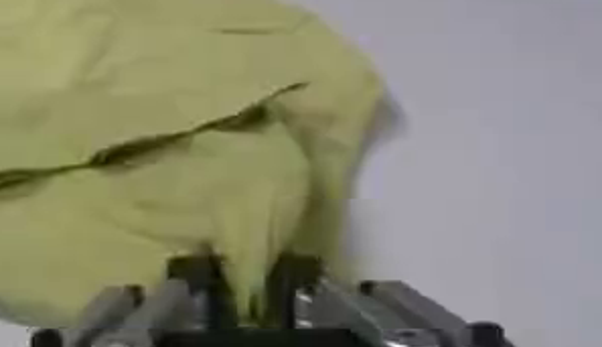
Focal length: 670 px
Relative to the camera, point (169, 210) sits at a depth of 256 millimetres.
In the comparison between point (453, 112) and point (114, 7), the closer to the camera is point (453, 112).
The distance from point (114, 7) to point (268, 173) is 202 millimetres.
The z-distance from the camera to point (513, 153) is 325 millimetres.
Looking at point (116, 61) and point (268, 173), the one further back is point (116, 61).
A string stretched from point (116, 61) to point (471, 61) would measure 207 millimetres.
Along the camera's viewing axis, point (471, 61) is 407 millimetres out.
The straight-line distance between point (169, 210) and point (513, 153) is 166 millimetres.
